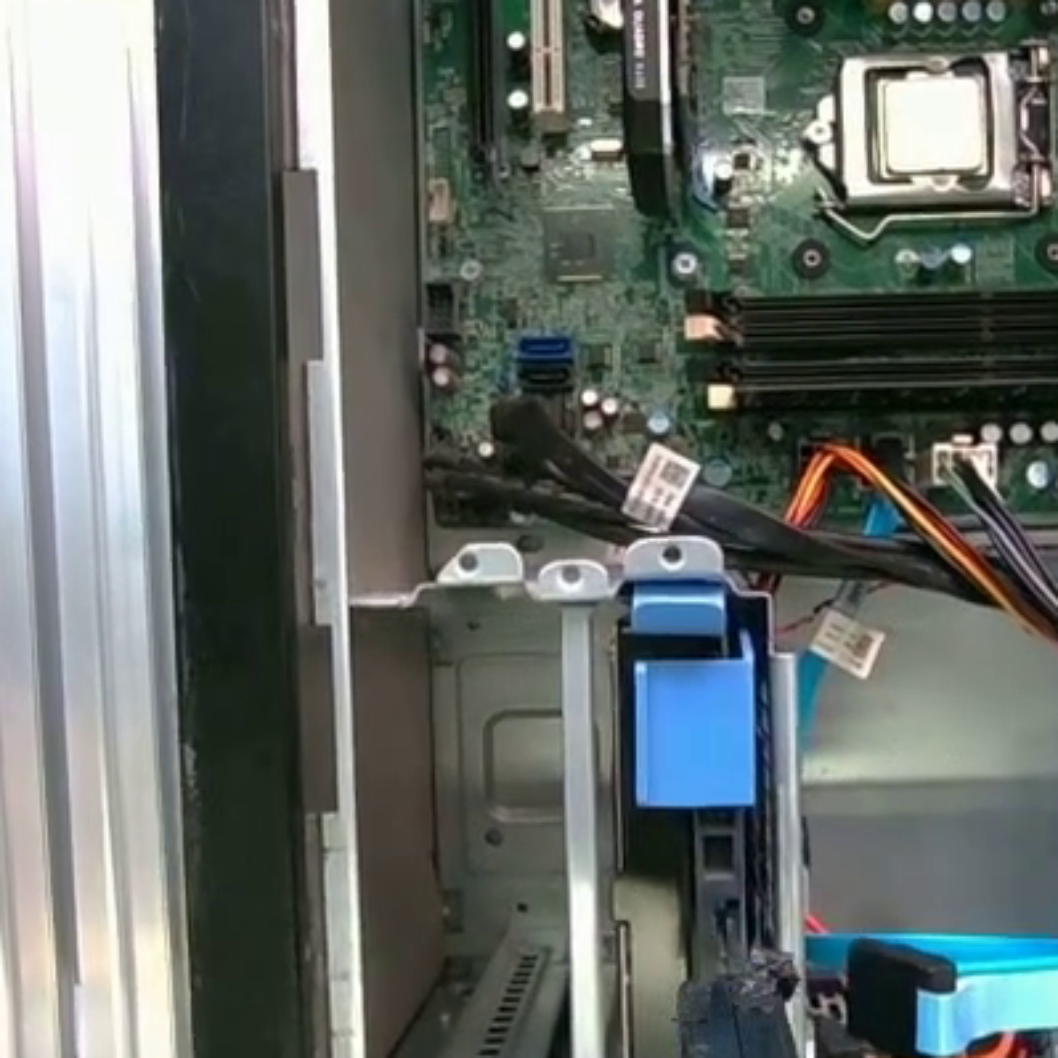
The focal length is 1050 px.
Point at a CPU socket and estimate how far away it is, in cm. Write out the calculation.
Pixel: (929, 133)
Endpoints: (807, 139), (1051, 128)
Size in pixels = √((1051 − 807)² + (139 − 128)²) = 244 px
True size ≈ 7.5 cm
Distance from the camera = focal length × true size ÷ size in pixels = 1050 × 7.5 ÷ 244 = 32.3 cm
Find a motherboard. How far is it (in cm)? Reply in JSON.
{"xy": [759, 213], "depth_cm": 32.3}
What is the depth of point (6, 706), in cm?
34.7
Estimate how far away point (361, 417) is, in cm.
25.3
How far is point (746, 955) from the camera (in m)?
0.190
